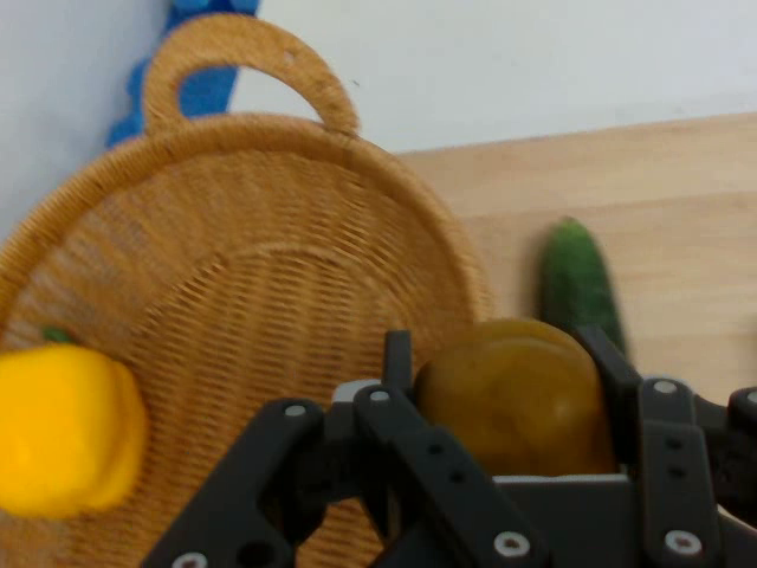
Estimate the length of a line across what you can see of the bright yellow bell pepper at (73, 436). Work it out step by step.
Physical size ≈ 7.9 cm
Opposite edges: (73, 346), (73, 517)
Size in the image = 517 − 346 = 171 px
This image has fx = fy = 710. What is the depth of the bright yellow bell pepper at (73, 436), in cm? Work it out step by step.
Depth = focal length × physical size ÷ size in the image = 710 × 7.9 ÷ 171 = 32.8 cm
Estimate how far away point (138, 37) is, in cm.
57.5
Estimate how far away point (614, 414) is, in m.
0.158
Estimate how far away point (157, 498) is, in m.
0.360
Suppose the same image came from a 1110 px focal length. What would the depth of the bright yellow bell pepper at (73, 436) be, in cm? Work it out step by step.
Depth = focal length × physical size ÷ size in the image = 1110 × 7.9 ÷ 171 = 51.3 cm
